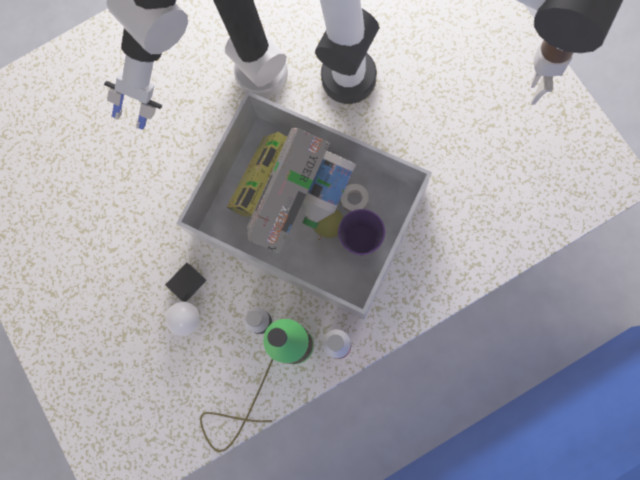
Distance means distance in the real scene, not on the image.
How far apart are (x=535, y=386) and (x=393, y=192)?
0.83 m

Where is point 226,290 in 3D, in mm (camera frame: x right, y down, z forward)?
(-192, 104, 1373)

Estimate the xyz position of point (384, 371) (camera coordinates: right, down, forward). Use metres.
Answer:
(0.185, 0.377, 1.913)

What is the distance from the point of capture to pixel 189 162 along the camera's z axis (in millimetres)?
1432

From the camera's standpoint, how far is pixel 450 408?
1882mm

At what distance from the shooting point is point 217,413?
132.1cm

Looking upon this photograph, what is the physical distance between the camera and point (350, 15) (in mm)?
1143

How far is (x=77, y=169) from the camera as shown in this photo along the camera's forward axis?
144.5cm

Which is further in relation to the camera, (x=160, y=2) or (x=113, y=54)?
(x=113, y=54)

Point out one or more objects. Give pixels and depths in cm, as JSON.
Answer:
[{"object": "ball", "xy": [182, 318], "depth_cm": 130.0}]

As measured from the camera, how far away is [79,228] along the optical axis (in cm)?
141.8

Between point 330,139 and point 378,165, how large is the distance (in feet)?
0.37

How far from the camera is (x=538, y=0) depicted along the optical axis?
0.84 meters

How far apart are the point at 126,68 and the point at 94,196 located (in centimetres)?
39.8

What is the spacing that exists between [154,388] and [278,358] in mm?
344

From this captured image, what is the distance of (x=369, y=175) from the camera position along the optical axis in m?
1.40

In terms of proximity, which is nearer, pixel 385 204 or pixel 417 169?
pixel 417 169

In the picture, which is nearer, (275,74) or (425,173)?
(425,173)
